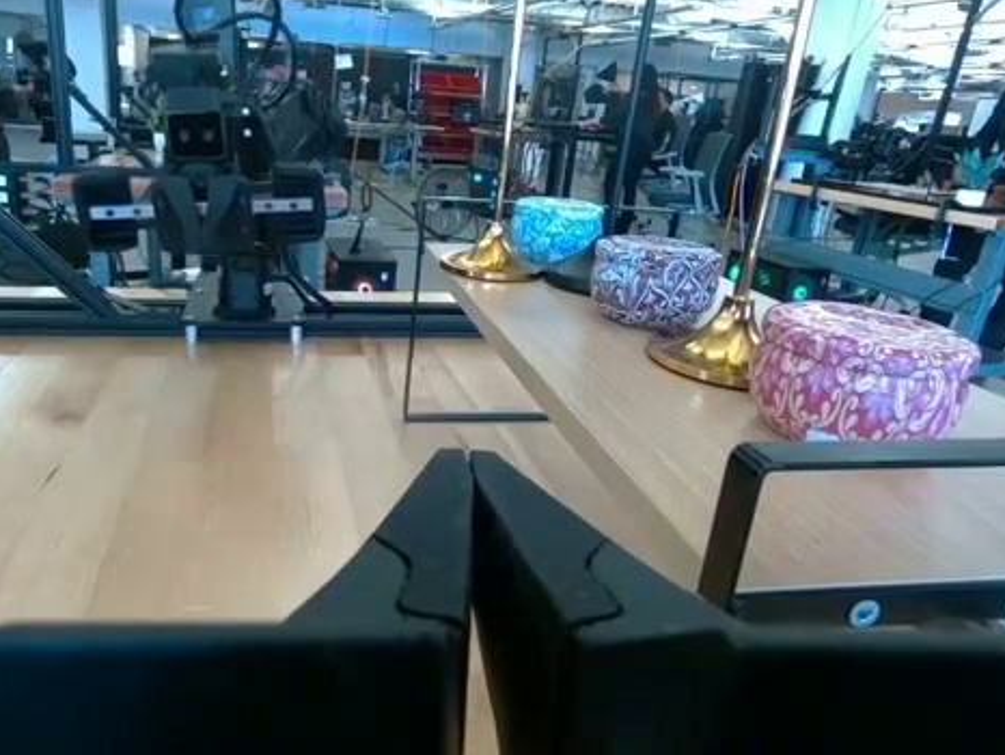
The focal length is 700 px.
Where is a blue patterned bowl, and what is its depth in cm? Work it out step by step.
Location: (555, 225)
Opposite edges: (512, 231), (600, 231)
Apparent span = 600 - 512 = 88 px
Real span ~ 5.7 cm
Depth = focal length * real span / apparent span = 700 * 5.7 / 88 = 45.3 cm
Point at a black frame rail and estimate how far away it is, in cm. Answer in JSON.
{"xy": [924, 600], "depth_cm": 16.0}
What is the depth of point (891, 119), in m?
3.65
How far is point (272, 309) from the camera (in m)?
0.75
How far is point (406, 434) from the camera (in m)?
0.55
